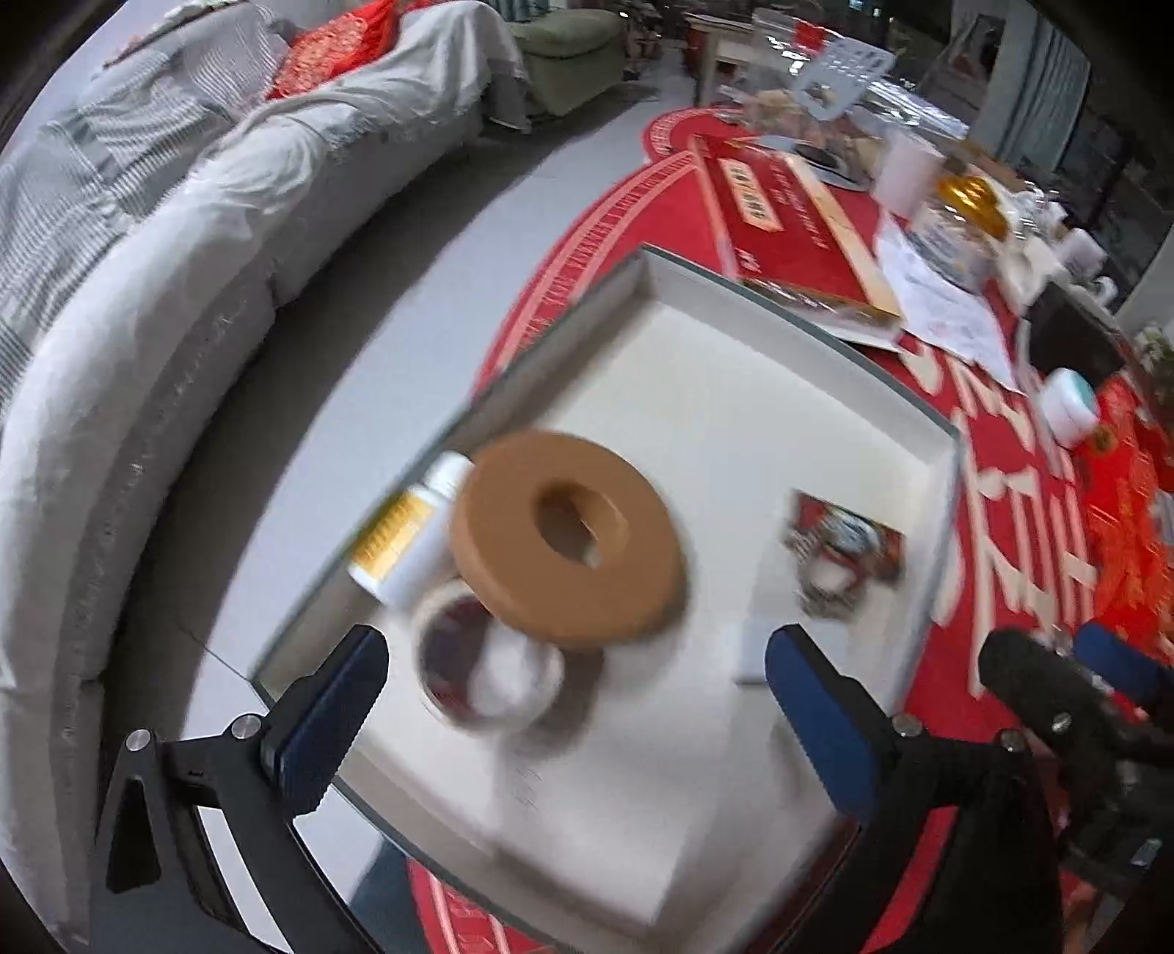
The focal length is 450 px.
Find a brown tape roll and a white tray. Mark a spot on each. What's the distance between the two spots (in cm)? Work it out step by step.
Brown tape roll: at (609, 555), depth ≈ 15.7 cm
White tray: at (658, 823), depth ≈ 13.9 cm
Gap in the image plane ≈ 10.6 cm
Depth gap = 15.7 − 13.9 = 1.8 cm
Total distance = √(gap in the image plane² + depth gap²) = √(10.6² + 1.8²) = 10.8 cm
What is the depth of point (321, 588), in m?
0.154
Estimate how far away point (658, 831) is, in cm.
13.7
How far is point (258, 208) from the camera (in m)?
0.480
